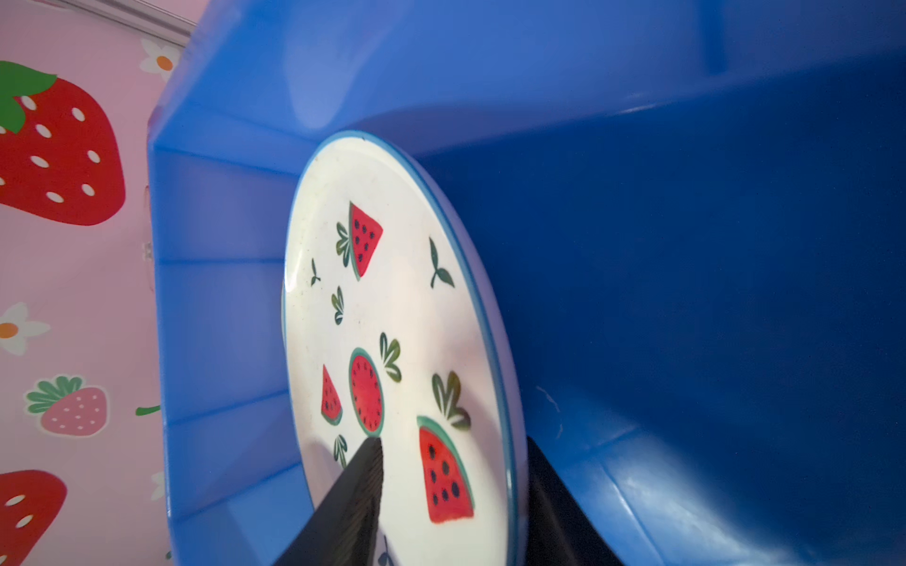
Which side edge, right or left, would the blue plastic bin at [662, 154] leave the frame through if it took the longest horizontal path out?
Left

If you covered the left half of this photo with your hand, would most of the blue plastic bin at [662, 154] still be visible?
Yes

